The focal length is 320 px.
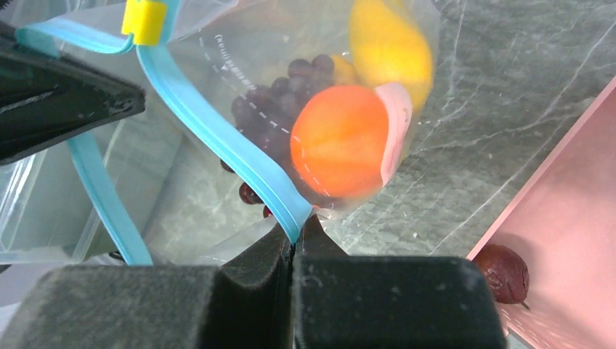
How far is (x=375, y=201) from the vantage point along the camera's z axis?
1.396 ft

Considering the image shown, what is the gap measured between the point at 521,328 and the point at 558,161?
182mm

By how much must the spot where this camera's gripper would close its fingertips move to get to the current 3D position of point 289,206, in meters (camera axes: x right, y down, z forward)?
(-0.003, -0.006, -0.034)

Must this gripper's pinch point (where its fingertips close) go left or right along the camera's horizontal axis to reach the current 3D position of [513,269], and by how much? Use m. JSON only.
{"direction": "right", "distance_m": 0.204}

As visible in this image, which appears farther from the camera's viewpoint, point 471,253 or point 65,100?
point 471,253

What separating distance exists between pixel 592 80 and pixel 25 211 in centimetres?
72.3

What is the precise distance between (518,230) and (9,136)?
43.7 centimetres

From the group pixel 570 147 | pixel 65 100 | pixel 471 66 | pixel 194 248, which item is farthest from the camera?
pixel 194 248

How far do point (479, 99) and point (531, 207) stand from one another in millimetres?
140

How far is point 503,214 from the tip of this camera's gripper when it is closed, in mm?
233

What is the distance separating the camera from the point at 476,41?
39.4 cm

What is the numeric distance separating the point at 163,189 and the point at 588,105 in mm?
641

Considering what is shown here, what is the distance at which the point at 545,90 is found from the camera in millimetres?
359

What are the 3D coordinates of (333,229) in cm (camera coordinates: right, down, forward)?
(2.7, 7.9, 44.5)

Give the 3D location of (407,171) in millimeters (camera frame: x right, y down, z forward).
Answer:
(123, -1, 413)

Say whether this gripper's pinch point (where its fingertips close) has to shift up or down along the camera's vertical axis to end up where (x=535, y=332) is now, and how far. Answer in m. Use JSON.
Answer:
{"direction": "down", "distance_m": 0.151}

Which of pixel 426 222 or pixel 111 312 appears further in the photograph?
pixel 426 222

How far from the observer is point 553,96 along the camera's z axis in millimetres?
355

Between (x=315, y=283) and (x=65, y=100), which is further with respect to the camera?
(x=65, y=100)

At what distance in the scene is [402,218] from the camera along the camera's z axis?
1.342 ft

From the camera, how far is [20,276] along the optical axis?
2.077ft

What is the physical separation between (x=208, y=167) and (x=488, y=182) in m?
0.43

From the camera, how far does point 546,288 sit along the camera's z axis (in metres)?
0.34

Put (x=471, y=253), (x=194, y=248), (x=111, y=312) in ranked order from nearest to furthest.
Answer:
1. (x=111, y=312)
2. (x=471, y=253)
3. (x=194, y=248)

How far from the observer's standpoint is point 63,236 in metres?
0.48

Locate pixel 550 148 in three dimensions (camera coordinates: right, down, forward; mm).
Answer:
(267, -27, 351)

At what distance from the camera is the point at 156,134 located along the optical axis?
512 mm
